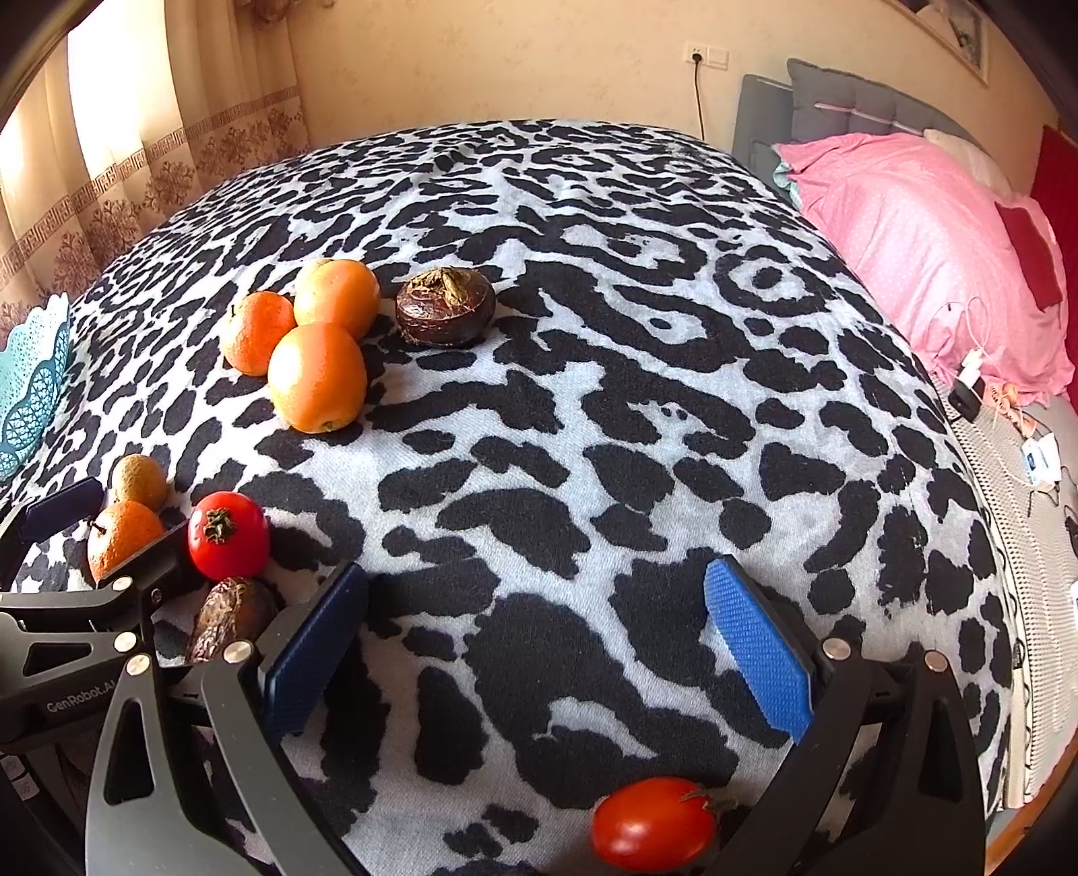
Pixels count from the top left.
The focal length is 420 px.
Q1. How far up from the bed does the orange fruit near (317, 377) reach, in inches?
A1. 1.2 in.

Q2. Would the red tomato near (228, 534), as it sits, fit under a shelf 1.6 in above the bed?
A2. Yes.

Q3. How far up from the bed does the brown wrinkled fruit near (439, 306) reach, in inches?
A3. 0.9 in.

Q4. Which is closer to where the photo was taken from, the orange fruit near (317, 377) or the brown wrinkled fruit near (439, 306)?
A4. The orange fruit.

